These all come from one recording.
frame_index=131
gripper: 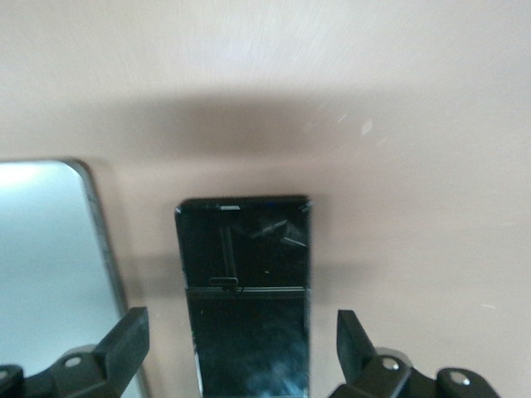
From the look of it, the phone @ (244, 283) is 6.8 inches from the camera.
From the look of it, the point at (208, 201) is 6.6 inches from the camera.
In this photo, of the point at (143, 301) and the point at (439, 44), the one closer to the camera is the point at (439, 44).
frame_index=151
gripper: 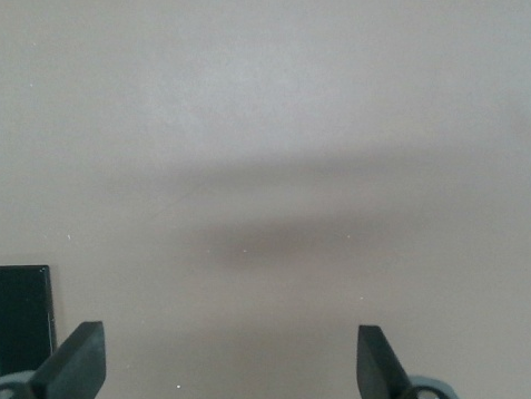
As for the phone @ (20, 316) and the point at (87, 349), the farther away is the phone @ (20, 316).
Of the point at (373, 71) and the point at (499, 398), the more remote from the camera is the point at (499, 398).
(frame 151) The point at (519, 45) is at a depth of 19.2 inches.
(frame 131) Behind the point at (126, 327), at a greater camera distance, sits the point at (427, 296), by 2.5 inches.
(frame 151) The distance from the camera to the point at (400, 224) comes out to 20.7 inches.
